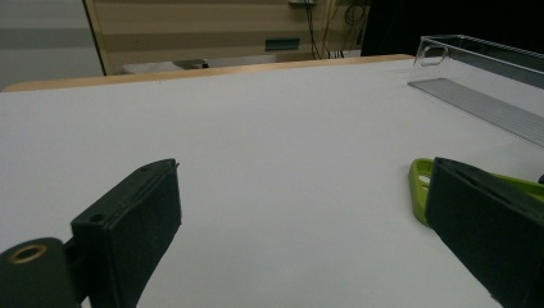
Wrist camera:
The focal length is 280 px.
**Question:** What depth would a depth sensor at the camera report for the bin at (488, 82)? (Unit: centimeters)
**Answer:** 35.1 centimeters or so.

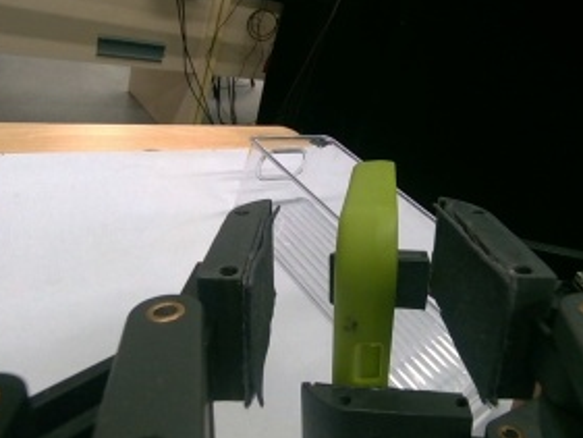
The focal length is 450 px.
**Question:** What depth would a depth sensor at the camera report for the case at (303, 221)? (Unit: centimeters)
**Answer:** 36.1 centimeters or so.

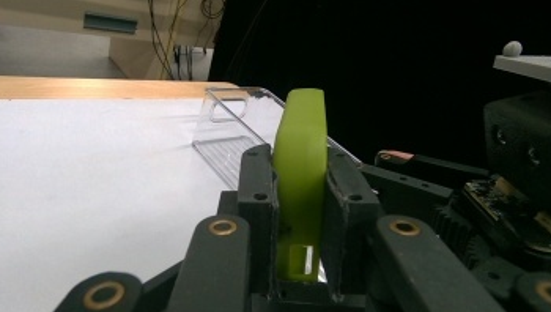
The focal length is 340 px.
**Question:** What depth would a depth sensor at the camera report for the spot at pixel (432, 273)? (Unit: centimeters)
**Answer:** 5.8 centimeters or so.

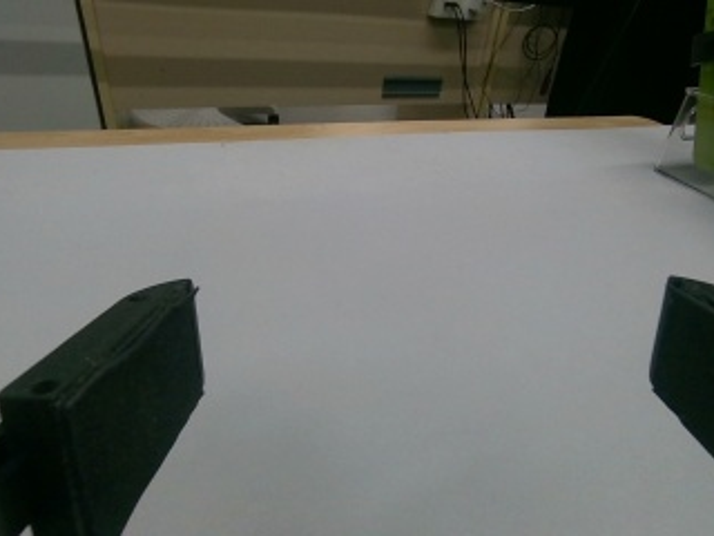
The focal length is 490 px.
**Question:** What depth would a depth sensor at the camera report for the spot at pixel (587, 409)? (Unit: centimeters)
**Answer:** 19.2 centimeters or so.

